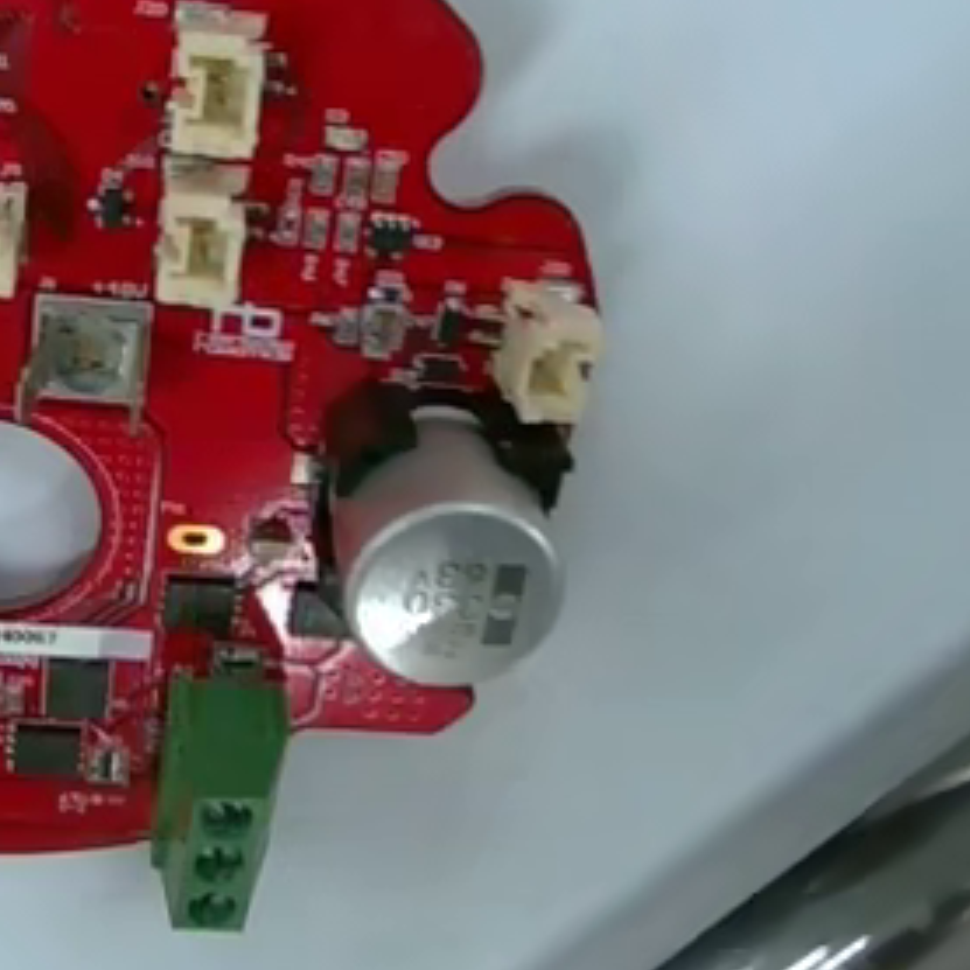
The longest measurement of the green connector block is around two centimetres.
The picture puts the green connector block at a depth of eleven centimetres.
